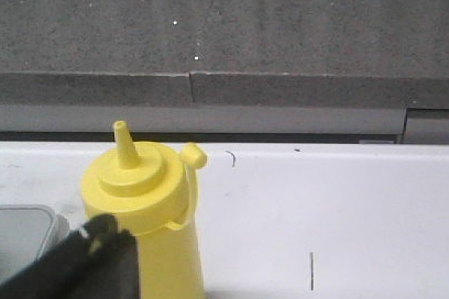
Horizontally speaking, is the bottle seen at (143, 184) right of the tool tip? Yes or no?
no
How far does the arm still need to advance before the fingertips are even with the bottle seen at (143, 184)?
Something like 0.168 metres.
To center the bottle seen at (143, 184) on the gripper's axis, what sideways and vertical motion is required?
Go 0.086 metres to the left and 0.079 metres down.
